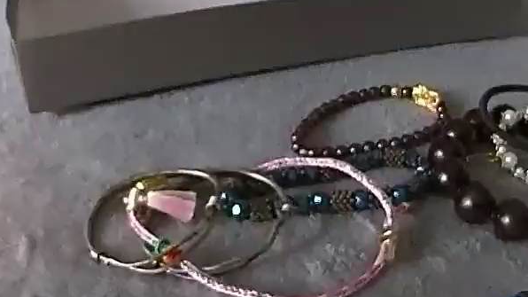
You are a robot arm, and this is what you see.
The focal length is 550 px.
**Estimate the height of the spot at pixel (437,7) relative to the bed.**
about 2.4 cm

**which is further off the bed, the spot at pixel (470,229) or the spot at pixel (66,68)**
the spot at pixel (66,68)

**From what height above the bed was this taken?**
about 12.0 cm

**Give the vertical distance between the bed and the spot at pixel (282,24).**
about 2.5 cm

